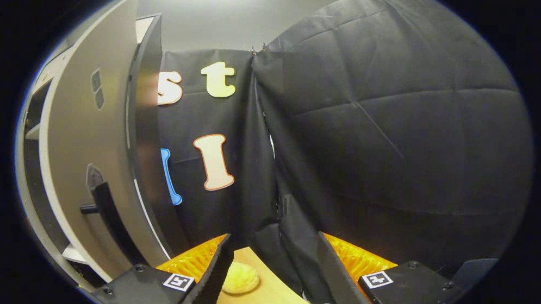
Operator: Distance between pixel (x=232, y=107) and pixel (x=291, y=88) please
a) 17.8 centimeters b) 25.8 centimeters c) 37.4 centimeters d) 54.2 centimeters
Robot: c)
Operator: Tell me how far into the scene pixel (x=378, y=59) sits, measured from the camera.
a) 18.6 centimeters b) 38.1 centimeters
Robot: b)
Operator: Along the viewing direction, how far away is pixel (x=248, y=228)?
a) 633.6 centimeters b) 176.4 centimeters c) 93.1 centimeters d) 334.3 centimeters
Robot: c)
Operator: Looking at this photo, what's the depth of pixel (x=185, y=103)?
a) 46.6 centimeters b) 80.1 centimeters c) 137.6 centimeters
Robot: b)
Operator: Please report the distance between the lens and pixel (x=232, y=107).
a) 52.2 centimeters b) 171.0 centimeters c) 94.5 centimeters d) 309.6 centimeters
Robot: c)
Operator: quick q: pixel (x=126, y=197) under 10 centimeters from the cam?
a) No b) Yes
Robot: a)
